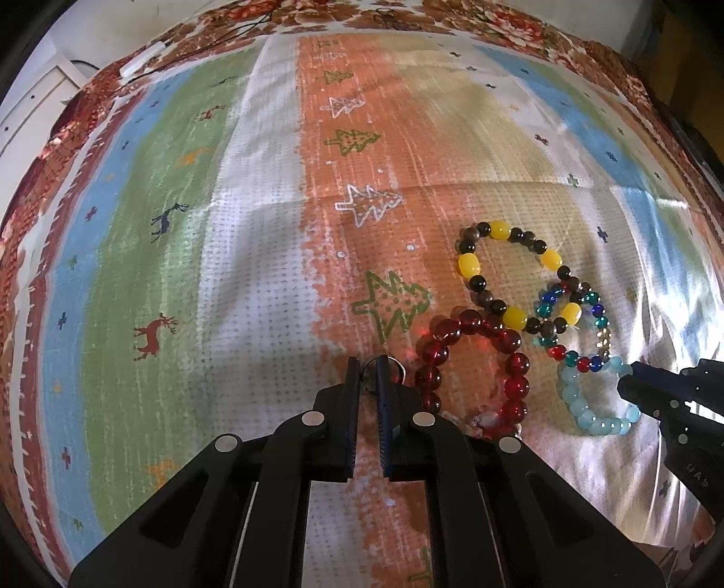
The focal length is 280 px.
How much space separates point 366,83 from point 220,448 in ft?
1.045

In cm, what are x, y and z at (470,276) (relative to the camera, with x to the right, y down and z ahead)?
(5.8, -1.2, 14.8)

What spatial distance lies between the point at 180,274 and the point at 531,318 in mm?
205

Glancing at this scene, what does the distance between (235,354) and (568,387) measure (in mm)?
185

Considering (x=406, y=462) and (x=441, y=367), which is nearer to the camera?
(x=406, y=462)

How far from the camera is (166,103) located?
0.768 ft

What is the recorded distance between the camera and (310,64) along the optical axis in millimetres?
249

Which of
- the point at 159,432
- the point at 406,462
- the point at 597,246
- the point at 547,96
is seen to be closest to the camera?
the point at 406,462

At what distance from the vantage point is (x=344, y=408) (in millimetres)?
84

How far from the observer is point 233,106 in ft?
0.704

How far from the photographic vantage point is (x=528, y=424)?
119mm

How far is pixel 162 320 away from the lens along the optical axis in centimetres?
13.0

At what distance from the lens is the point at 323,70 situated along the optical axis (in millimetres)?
242

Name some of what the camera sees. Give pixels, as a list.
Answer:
- red bead bracelet (512, 344)
- small metal ring (392, 367)

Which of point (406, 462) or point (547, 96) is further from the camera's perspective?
point (547, 96)

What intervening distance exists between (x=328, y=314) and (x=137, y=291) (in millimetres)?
131

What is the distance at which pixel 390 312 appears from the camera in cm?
14.1

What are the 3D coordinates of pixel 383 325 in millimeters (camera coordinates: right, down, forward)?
(8, 13, 138)
